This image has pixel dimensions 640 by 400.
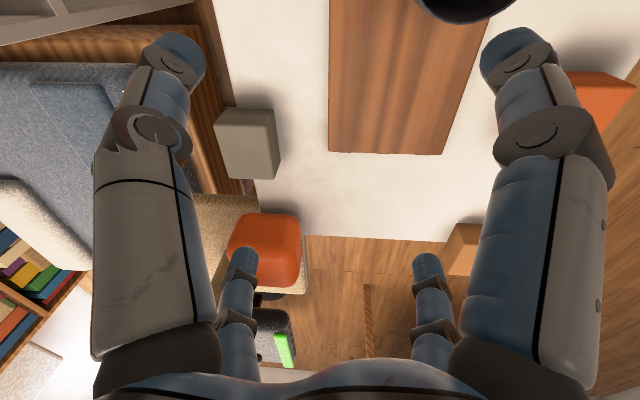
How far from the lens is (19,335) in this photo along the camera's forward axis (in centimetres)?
153.9

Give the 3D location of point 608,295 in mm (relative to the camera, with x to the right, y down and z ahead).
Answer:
(2093, 693, 1875)

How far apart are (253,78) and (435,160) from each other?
0.326 metres

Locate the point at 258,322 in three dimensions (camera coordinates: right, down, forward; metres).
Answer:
(-0.358, 0.713, 1.504)

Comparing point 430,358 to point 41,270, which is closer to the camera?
point 430,358

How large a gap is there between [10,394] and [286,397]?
3024 millimetres

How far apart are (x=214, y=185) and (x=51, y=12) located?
692 millimetres

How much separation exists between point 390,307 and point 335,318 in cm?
56.1

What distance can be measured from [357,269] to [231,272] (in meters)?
1.846

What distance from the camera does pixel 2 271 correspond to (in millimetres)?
1460

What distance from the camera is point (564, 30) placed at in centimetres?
31.4

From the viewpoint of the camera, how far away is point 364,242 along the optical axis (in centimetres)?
169.9

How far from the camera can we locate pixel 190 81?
0.084 meters

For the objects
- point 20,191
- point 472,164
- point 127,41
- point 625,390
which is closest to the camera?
point 472,164

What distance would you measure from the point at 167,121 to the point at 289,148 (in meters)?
0.396

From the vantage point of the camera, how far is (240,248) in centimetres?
17.4

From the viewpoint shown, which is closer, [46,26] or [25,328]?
[46,26]

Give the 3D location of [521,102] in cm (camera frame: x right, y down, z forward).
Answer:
(5.1, -2.5, 6.5)

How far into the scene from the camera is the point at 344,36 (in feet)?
1.066

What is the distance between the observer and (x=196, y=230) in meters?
0.057

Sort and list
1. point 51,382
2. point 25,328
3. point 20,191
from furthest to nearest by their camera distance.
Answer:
1. point 51,382
2. point 25,328
3. point 20,191

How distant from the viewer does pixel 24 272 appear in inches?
61.27

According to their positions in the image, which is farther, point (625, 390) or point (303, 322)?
point (625, 390)
